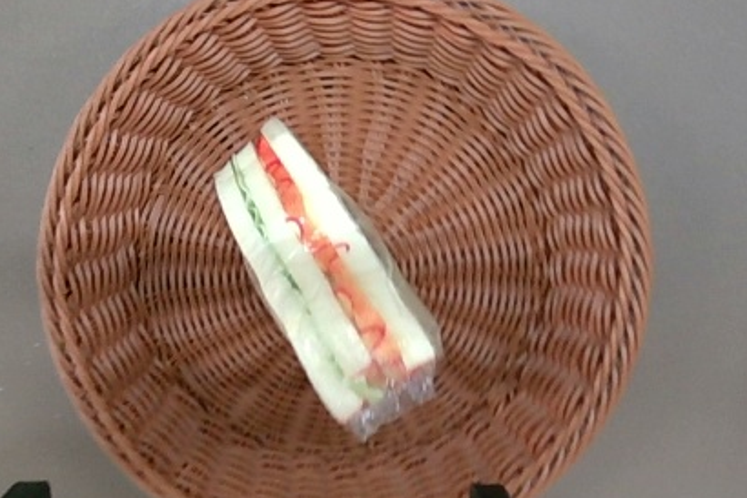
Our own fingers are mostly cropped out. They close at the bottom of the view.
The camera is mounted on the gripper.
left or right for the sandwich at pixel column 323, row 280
right
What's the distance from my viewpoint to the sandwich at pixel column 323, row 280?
288 millimeters
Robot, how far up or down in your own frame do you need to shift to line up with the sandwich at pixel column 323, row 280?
up 26 millimeters
